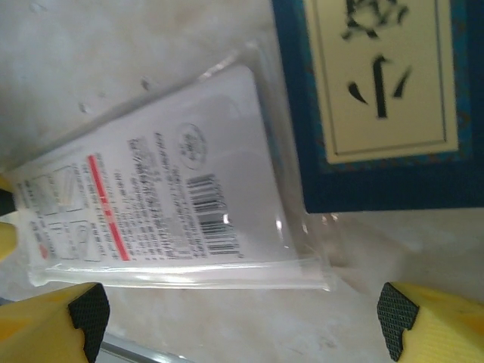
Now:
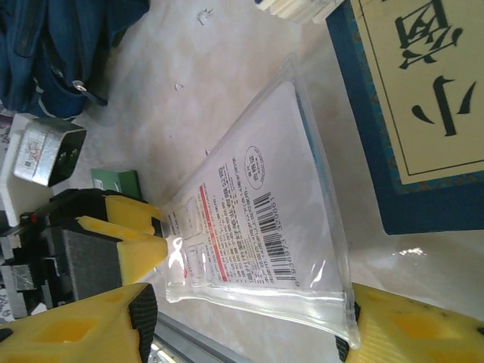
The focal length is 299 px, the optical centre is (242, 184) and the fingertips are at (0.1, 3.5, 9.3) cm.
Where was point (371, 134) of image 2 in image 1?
[302, 106]
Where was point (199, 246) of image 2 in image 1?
[74, 224]
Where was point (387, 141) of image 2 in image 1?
[318, 116]
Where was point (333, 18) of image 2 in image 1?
out of view
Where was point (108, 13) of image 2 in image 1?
out of view
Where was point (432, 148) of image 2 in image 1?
[362, 129]
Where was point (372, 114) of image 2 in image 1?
[305, 85]
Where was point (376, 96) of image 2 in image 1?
[312, 65]
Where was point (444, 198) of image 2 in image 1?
[366, 179]
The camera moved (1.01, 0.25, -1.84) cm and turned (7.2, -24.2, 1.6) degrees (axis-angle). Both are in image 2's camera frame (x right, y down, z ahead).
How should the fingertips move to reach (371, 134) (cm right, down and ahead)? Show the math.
Same point in image 1: (302, 106)
Lens distortion: small
Corrected for the turn = (302, 106) rotated by (-7.2, 24.2, -1.6) degrees = (449, 130)
Parallax in x = 449 − 371 = 78 px
Pixels from centre = 449 − 242 = 207 px
Depth = (focal length × move right − pixels from centre × move ahead) / parallax = (299 × 1.01 − 207 × (-1.84)) / 78 = (301.99 − (-380.88)) / 78 = 682.87 / 78 = 8.8 cm
Right of the camera = (x − centre x) × depth / focal length = (371 − 242) × 8.8 / 299 = 3.8 cm
Down from the camera = (y − centre y) × depth / focal length = (134 − 184) × 8.8 / 299 = -1.5 cm
Offset = (right, down, depth) − fingertips = (3.8, -1.5, 8.8) − (0.1, 3.5, 9.3) = (3.7, -5.0, -0.5) cm
Would closing now pinch that exact spot? no
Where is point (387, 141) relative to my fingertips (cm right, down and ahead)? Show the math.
Same point in image 1: (318, 116)
Lens distortion: small
Corrected for the turn = (318, 116) rotated by (-7.2, 24.2, -1.6) degrees = (473, 140)
Parallax in x = 473 − 387 = 86 px
Pixels from centre = 473 − 242 = 231 px
Depth = (focal length × move right − pixels from centre × move ahead) / parallax = (299 × 1.01 − 231 × (-1.84)) / 86 = (301.99 − (-425.04)) / 86 = 727.03 / 86 = 8.5 cm
Right of the camera = (x − centre x) × depth / focal length = (387 − 242) × 8.5 / 299 = 4.1 cm
Down from the camera = (y − centre y) × depth / focal length = (141 − 184) × 8.5 / 299 = -1.2 cm
Offset = (right, down, depth) − fingertips = (4.1, -1.2, 8.5) − (0.1, 3.5, 9.3) = (4.0, -4.7, -0.8) cm
Would closing now pinch that exact spot? no
